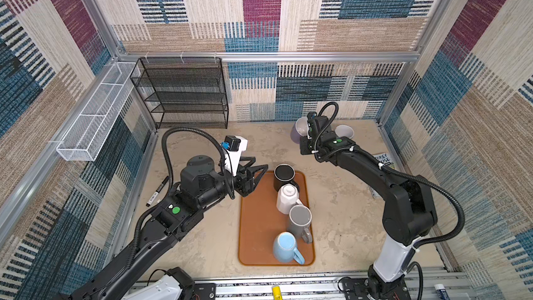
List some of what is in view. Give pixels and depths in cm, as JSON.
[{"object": "grey mug", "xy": [300, 216], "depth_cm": 79.3}, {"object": "black wire shelf rack", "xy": [169, 87], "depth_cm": 110.6}, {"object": "white mug", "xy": [288, 194], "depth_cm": 84.8}, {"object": "black mug", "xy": [284, 173], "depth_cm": 92.2}]
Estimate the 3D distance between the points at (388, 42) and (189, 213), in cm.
97.1
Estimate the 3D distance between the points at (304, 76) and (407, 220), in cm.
75.6
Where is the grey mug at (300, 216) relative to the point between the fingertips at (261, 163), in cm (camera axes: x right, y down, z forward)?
13.3, 18.7, 13.6
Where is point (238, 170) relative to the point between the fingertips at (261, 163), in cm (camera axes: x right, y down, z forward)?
-5.6, 1.3, -7.7
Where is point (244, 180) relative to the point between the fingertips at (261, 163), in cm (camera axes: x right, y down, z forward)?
-3.9, 3.3, -9.4
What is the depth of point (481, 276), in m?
0.728
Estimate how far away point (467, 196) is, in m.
0.765
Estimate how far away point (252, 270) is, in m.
0.800
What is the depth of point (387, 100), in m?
1.168
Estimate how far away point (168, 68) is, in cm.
102.2
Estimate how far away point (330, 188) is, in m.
0.990
